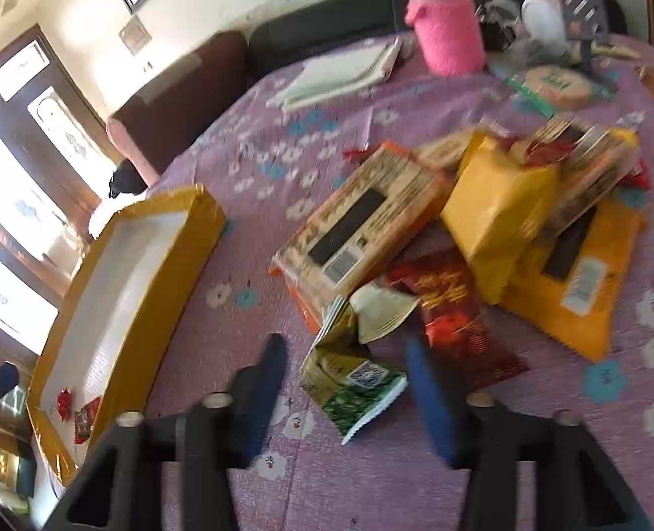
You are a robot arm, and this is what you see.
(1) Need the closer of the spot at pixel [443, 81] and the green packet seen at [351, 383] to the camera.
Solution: The green packet seen at [351, 383] is closest.
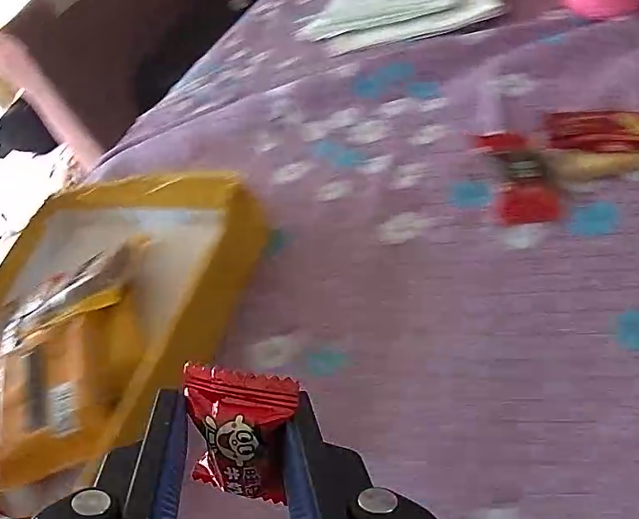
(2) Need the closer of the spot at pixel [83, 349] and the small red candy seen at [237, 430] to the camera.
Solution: The small red candy seen at [237, 430] is closest.
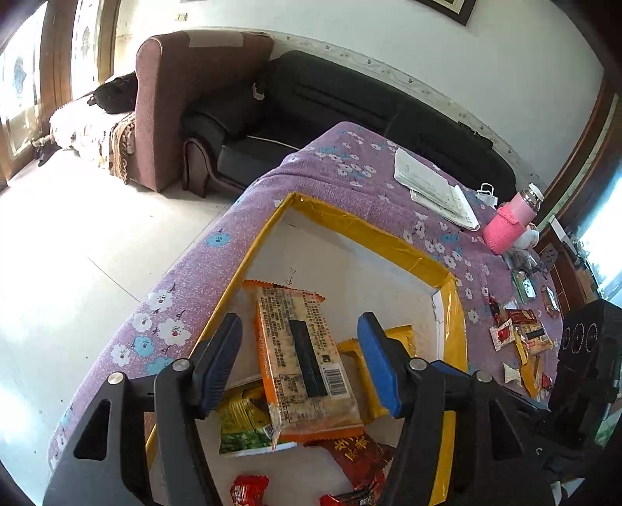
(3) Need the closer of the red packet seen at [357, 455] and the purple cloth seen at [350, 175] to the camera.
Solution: The red packet is closest.
